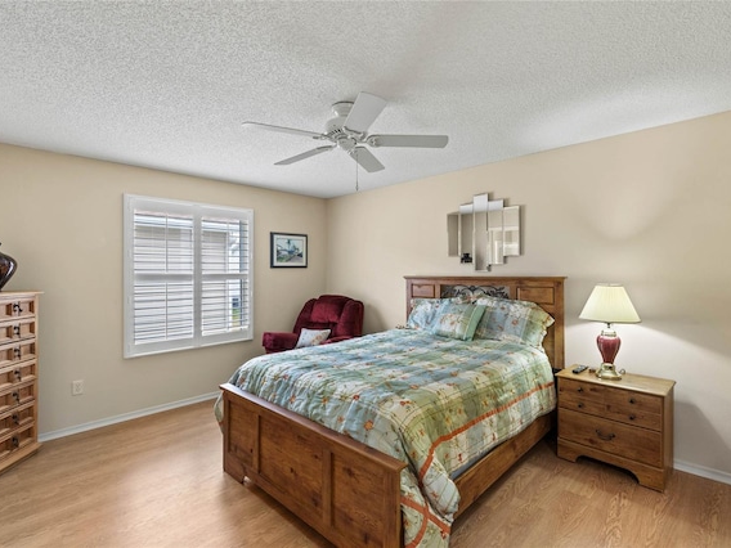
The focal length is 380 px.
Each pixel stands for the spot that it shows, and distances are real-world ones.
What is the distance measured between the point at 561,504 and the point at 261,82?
3020mm

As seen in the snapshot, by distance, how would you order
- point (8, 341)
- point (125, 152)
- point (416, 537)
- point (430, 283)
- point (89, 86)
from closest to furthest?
point (416, 537) < point (89, 86) < point (8, 341) < point (125, 152) < point (430, 283)

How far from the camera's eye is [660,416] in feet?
7.60

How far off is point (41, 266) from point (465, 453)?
363cm

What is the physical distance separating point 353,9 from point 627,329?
2879mm

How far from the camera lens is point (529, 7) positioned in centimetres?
151

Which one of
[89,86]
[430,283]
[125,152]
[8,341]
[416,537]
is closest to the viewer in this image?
[416,537]

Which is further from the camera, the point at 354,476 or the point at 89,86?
the point at 89,86

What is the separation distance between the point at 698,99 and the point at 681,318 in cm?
145

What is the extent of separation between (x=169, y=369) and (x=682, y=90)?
477 cm

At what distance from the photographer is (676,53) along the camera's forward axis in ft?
5.91

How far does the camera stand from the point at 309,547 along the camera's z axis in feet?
6.35

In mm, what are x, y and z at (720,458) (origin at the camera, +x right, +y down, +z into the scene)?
(2390, 1244, 2477)

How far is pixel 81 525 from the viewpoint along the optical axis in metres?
2.14

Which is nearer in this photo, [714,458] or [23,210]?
[714,458]

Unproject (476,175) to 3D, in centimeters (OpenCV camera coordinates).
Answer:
(113, -99, 377)

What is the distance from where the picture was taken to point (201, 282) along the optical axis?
4187mm

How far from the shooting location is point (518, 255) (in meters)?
3.48

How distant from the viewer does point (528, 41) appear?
5.68 ft

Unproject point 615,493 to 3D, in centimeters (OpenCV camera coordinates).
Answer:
(158, 138, 233)

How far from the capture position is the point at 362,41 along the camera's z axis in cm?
174

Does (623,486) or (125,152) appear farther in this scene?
(125,152)

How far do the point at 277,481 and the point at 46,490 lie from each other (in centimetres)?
156
